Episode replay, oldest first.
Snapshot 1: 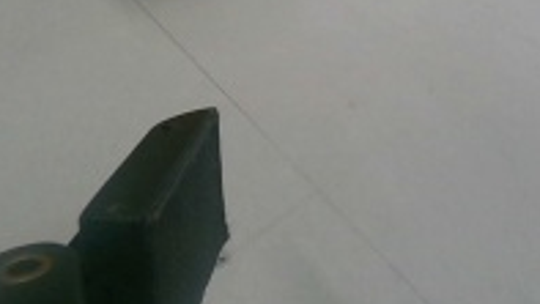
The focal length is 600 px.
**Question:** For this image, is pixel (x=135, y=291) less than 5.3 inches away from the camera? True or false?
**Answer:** true

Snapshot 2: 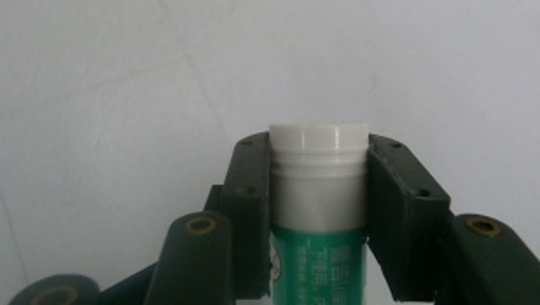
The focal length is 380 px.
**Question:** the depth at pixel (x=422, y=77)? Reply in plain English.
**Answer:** It's roughly 8.2 inches from the lens.

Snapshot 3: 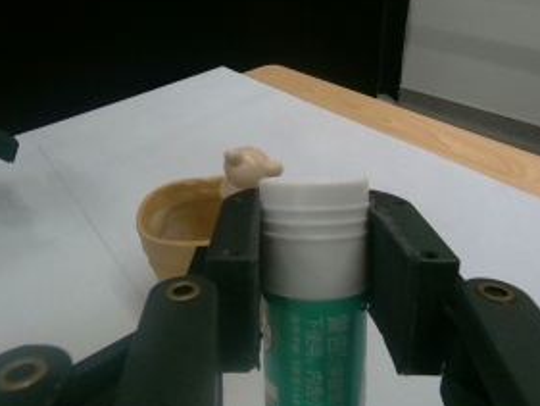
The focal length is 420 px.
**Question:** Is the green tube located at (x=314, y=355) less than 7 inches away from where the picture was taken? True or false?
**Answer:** true

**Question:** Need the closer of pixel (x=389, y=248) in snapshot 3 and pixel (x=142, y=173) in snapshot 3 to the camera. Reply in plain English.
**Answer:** Pixel (x=389, y=248) in snapshot 3 is closest.

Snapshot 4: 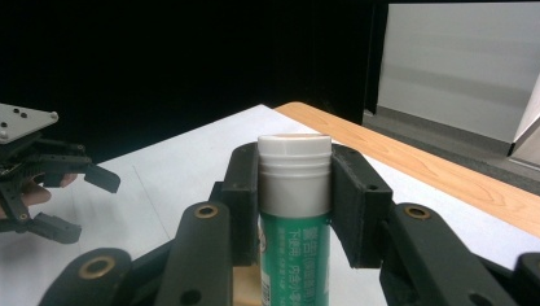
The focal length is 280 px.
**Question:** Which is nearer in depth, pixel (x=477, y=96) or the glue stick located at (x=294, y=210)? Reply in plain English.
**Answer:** The glue stick located at (x=294, y=210) is nearer the lens.

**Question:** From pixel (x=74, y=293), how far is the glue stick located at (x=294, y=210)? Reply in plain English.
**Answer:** I get 2.3 inches.

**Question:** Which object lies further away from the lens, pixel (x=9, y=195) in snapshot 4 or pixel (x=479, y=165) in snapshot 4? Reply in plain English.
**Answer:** The farther one is pixel (x=479, y=165) in snapshot 4.

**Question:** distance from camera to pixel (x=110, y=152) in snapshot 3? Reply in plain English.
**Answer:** It's roughly 18.4 inches from the lens.

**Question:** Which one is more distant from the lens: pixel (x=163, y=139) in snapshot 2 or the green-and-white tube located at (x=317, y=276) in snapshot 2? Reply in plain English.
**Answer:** That's pixel (x=163, y=139) in snapshot 2.

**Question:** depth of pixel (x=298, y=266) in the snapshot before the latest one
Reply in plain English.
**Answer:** It's 3.5 inches away.

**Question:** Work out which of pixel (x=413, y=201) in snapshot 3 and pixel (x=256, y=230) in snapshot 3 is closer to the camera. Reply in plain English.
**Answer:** Pixel (x=256, y=230) in snapshot 3 is closer.

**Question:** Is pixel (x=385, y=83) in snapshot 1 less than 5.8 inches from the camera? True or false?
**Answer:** false

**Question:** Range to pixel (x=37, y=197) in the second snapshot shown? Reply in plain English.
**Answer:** Pixel (x=37, y=197) in the second snapshot shown sits about 6.1 inches away.

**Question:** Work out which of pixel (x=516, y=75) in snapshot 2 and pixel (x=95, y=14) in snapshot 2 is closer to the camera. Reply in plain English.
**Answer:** Pixel (x=95, y=14) in snapshot 2 is closer to the camera.

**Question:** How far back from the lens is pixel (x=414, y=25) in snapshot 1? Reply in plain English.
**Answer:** Roughly 9.5 inches.

